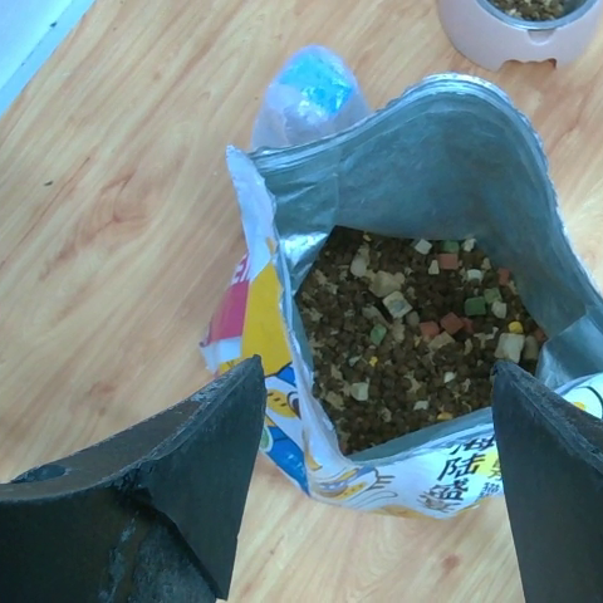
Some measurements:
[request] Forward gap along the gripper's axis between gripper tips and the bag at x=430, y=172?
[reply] It's 17.6 cm.
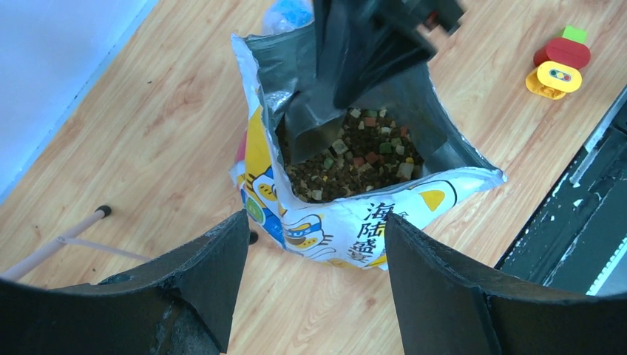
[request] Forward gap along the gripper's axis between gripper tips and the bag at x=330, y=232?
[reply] It's 5.5 cm.
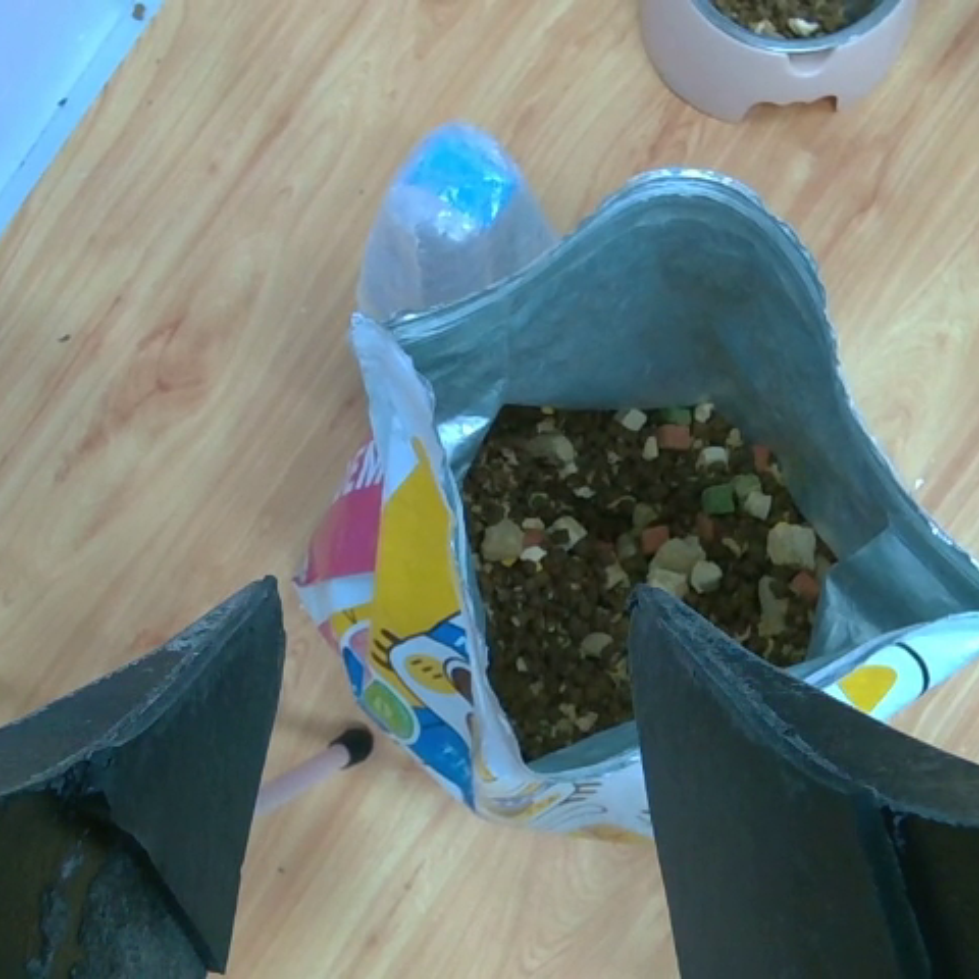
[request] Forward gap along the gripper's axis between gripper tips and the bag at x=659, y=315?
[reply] It's 18.8 cm.
